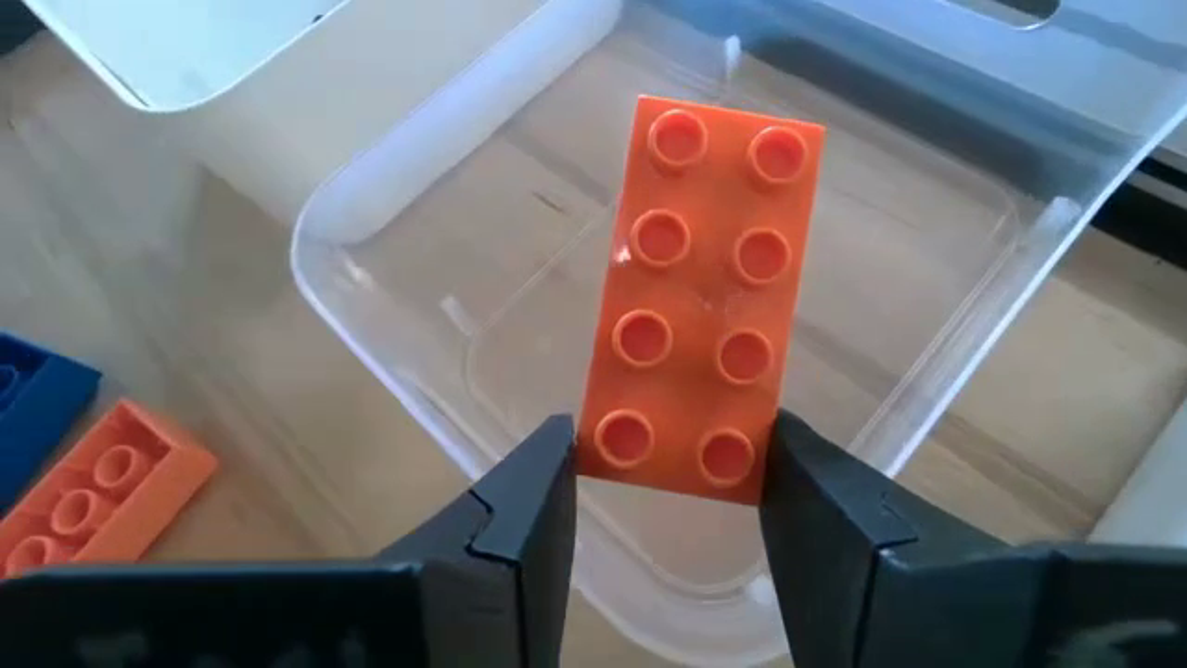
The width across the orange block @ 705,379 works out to 3.1 centimeters.
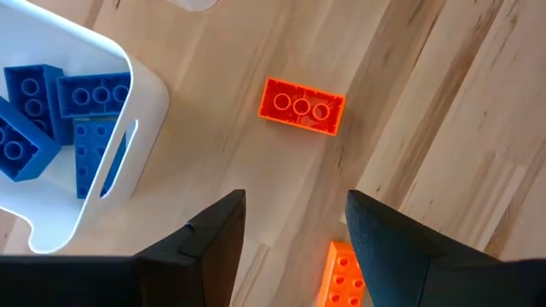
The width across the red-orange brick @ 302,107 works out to 3.2 centimeters.
